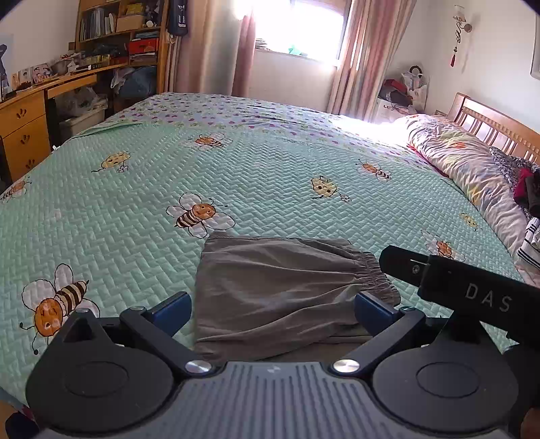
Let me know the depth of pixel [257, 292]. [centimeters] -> 31.8 centimeters.
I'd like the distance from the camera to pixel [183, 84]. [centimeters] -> 189.4 centimeters.
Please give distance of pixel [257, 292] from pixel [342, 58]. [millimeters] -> 2473 millimeters.
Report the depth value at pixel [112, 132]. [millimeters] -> 731 millimeters.
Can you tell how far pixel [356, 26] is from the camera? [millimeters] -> 1684 millimeters.
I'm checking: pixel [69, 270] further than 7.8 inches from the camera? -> Yes.
